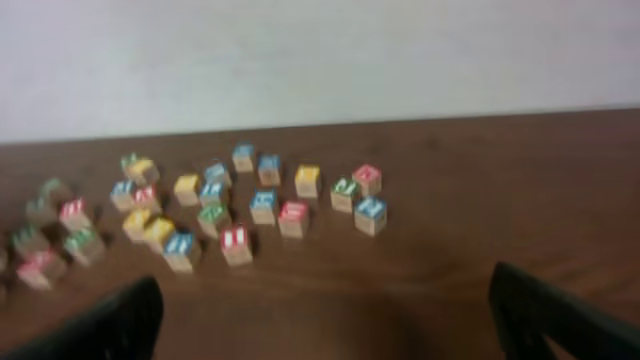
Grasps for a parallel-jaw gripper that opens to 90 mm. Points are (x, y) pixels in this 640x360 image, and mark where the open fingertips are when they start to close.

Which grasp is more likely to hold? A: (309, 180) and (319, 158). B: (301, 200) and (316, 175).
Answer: B

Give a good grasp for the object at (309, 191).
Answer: [[293, 185], [327, 189]]

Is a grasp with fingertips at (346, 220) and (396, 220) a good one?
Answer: Yes

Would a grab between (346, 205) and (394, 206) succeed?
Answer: No

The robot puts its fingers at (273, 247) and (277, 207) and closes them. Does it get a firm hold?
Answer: No

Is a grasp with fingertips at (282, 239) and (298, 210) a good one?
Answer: Yes

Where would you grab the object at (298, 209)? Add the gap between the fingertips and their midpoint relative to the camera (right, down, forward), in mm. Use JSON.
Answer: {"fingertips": [[275, 228], [316, 220]], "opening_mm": 53, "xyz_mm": [-26, 60, 415]}

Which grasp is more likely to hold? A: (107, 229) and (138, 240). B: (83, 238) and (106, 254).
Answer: B

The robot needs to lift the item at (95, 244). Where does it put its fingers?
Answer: [[75, 269], [105, 234]]

